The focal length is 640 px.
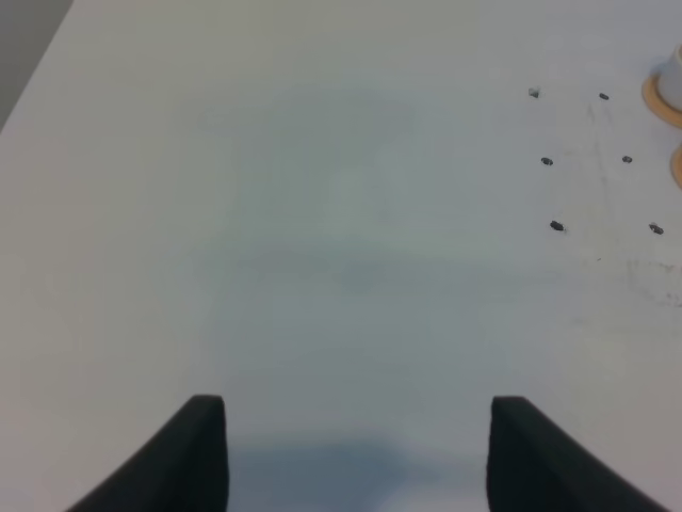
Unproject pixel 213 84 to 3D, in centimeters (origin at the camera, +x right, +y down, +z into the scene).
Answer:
(-9.2, -12.0, 44.7)

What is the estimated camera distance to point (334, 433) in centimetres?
29.7

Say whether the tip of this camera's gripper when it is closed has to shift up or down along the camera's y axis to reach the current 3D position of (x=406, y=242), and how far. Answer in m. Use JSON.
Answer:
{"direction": "up", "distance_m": 0.040}

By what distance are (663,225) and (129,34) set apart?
1.267ft

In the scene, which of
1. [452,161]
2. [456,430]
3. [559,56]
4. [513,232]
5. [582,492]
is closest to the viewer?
[582,492]

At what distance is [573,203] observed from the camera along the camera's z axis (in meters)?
0.400

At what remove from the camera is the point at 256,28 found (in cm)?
49.1

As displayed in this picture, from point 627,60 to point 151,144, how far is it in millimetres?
356

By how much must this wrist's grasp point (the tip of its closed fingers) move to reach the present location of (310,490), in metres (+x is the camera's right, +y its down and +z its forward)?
(-0.019, 0.069, 0.157)

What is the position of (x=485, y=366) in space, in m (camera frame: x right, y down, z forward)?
(0.069, 0.053, 0.324)

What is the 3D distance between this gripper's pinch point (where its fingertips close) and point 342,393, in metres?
0.190

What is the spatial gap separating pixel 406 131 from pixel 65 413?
0.868 feet

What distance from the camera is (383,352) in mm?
325

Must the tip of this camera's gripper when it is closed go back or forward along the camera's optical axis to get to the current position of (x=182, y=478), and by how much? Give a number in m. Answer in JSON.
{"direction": "back", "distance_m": 0.034}

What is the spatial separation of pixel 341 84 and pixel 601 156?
0.182 meters

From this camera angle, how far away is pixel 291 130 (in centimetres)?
42.3

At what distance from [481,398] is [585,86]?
0.892 ft

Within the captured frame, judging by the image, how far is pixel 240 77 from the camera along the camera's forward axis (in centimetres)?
45.4

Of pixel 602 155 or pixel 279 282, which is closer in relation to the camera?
pixel 279 282

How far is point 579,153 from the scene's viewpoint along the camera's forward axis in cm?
42.8

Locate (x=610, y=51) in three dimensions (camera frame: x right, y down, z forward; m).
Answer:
(0.203, -0.160, 0.502)

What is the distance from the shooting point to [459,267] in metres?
0.363

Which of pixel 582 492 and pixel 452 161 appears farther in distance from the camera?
pixel 452 161

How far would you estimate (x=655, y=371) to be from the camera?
0.329 metres

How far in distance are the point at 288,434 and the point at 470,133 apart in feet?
0.788

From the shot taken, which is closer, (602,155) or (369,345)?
(369,345)

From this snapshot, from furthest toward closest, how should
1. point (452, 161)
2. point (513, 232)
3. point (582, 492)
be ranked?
point (452, 161) → point (513, 232) → point (582, 492)
